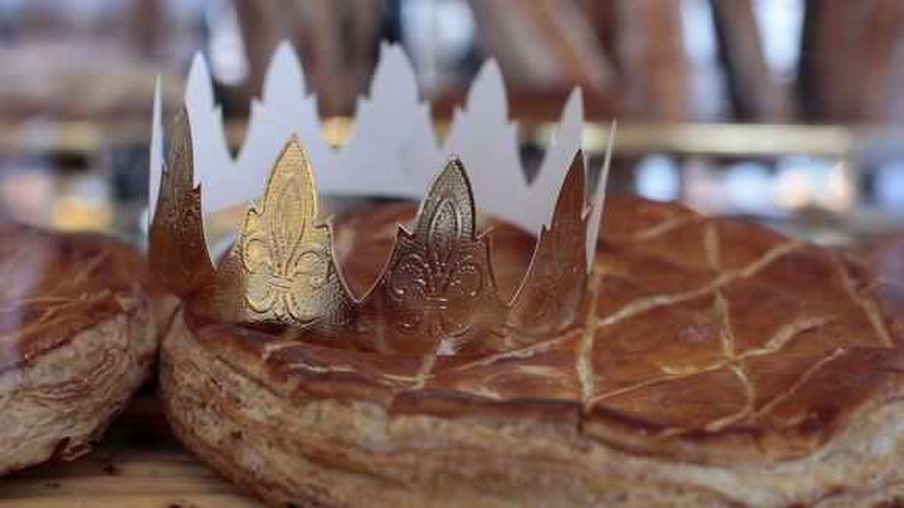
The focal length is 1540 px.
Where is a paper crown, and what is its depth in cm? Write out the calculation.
Location: (420, 257)
Endpoints: (151, 198), (591, 261)
Size in the image = sqrt((591 - 151)^2 + (261 - 198)^2) = 444 px
Real size ≈ 17.5 cm
Depth = focal length * real size / size in the image = 1540 * 17.5 / 444 = 60.7 cm
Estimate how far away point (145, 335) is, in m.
0.650
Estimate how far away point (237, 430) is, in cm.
58.5
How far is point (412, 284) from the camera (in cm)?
60.0
